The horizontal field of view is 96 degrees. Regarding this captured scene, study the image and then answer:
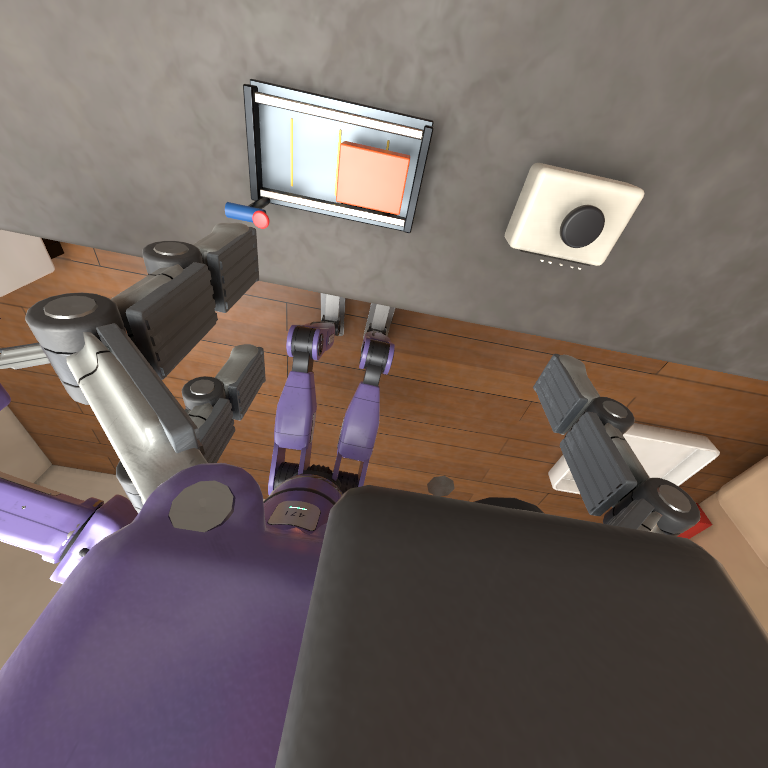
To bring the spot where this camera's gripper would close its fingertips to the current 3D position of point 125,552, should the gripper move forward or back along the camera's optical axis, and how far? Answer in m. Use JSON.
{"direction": "back", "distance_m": 0.115}

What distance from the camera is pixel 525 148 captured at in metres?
0.428

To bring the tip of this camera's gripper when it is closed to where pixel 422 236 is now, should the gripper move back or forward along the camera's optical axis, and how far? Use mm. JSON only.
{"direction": "forward", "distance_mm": 352}

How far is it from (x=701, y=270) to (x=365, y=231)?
503mm

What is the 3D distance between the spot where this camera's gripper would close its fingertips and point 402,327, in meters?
1.322

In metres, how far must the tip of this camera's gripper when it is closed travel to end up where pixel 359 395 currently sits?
0.825

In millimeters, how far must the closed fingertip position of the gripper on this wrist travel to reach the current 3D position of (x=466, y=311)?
456

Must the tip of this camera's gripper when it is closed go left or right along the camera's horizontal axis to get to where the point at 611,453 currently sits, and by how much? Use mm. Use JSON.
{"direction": "right", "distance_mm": 62}

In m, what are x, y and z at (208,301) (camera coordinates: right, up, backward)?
(-0.053, 0.025, -0.102)

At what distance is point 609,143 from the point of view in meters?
0.418

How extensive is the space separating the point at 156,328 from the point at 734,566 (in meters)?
2.813

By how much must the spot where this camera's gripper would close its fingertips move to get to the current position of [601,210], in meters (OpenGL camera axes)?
(0.259, 0.196, -0.269)

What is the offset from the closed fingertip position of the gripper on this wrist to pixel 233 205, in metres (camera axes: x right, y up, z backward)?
(-0.190, 0.196, -0.255)

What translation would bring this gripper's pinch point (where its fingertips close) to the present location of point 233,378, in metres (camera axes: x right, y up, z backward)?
(-0.072, -0.016, 0.013)

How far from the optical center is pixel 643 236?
0.482m

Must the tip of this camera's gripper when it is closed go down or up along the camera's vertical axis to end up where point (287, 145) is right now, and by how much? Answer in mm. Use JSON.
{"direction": "up", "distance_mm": 285}

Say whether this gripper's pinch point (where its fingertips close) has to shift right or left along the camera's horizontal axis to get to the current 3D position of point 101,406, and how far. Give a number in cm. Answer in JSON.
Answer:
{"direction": "left", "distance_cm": 6.0}

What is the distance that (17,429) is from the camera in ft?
6.773

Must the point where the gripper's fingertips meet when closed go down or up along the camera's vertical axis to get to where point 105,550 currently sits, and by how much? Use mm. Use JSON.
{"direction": "down", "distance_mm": 37}

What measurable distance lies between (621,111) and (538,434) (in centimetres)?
162.4
